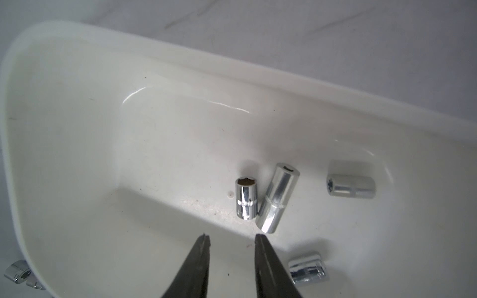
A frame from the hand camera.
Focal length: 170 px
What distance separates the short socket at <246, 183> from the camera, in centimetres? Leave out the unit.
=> 12.5
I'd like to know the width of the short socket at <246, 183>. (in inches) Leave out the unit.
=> 0.6
